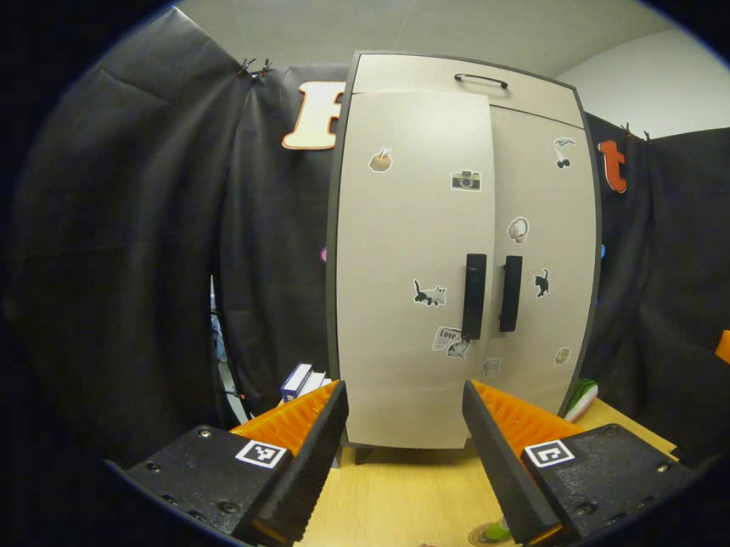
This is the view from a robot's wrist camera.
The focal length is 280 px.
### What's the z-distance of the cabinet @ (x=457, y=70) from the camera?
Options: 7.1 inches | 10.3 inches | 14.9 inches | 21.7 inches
14.9 inches

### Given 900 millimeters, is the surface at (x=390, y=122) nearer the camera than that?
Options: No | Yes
Yes

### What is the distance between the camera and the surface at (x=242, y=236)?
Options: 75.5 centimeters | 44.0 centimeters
75.5 centimeters

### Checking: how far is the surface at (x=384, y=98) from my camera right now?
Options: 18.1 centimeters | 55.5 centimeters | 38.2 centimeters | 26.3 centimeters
38.2 centimeters

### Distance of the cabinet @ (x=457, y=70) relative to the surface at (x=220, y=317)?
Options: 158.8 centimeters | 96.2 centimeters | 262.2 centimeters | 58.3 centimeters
96.2 centimeters

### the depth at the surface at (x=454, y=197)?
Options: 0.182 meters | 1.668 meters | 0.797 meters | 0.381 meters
0.381 meters

